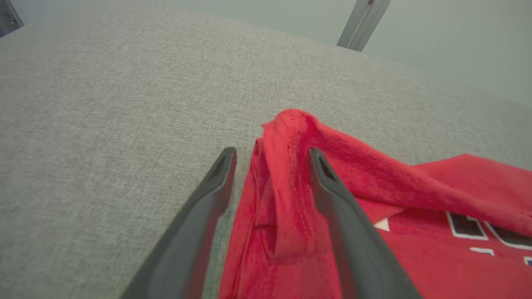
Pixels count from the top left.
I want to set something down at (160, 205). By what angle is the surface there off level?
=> ~0 deg
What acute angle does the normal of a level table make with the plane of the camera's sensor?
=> ~53 deg
